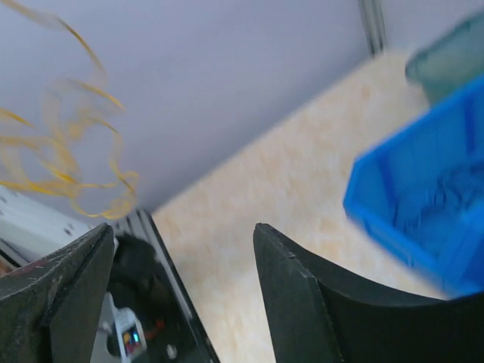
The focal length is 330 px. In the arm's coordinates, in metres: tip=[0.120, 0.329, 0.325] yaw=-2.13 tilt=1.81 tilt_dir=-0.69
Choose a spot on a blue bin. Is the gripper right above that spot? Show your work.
Blue bin: at (428, 200)
Where the gripper would land: below the picture
Error right in the picture ~ 0.218 m
Error up in the picture ~ 0.242 m
Picture right, in the arm's axes = (cos(yaw), sin(yaw)) = (cos(-2.13), sin(-2.13)) = (-0.531, -0.848)
Picture up, in the arm's axes = (-sin(yaw), cos(yaw)) = (0.848, -0.531)
Move = error right * picture right + error up * picture up = 0.218 * (-0.531, -0.848) + 0.242 * (0.848, -0.531) = (0.089, -0.313) m
Target = tip + move = (0.120, 0.329) + (0.089, -0.313) = (0.209, 0.016) m
Distance to move = sqrt(0.089**2 + (-0.313)**2) = 0.325 m
Lined up (within 0.02 m)? 0.325 >= 0.02, so no
